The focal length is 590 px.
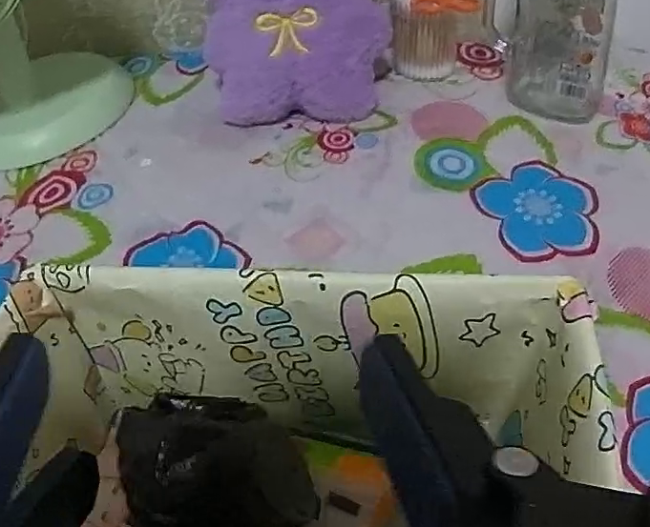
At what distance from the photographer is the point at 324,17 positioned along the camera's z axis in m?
0.380

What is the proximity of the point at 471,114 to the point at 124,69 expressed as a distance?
320mm

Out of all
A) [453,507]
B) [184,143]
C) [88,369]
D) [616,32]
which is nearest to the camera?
[453,507]

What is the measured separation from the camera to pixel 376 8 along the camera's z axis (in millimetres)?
403

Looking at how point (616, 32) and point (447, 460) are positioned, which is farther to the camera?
point (616, 32)

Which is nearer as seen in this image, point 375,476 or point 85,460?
point 85,460

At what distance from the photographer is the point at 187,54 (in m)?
0.520

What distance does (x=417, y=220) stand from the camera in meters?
0.347

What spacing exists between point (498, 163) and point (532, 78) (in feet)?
0.253

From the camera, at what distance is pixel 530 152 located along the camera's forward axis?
0.385 metres

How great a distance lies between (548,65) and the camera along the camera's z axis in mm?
383

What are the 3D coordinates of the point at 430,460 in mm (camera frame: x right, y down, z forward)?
(17, 31, 87)

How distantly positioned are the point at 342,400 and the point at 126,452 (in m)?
0.098

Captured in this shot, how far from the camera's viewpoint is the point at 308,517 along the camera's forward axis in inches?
5.53

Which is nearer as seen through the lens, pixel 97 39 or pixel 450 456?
pixel 450 456

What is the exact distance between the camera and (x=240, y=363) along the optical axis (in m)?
0.208

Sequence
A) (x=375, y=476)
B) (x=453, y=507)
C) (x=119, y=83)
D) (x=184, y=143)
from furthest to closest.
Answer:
(x=119, y=83), (x=184, y=143), (x=375, y=476), (x=453, y=507)

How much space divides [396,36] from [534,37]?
0.116m

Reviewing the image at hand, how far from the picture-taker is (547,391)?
18.1 cm

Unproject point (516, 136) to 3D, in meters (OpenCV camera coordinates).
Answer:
(0.140, -0.086, 0.399)

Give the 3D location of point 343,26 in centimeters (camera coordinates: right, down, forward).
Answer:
(1.7, -16.3, 38.6)

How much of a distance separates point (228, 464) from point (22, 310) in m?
0.101

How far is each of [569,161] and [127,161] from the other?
0.314m
